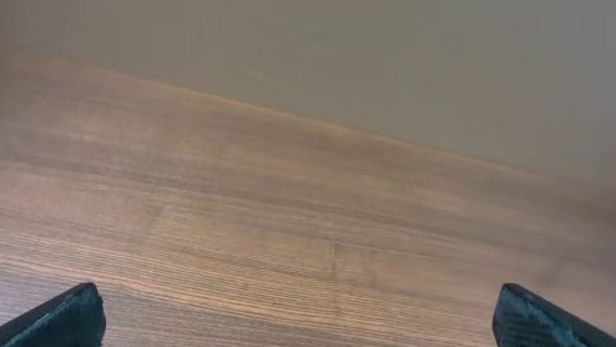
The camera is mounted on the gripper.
Point <211, 232> and the plain beige wall @ <403, 36>: distance?
377 mm
Less than 530 mm from the camera: is that where the brown wood-grain bench @ <276, 235> is? Return a boolean.
true
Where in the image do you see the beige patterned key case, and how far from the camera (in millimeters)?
I can't find the beige patterned key case in this picture.
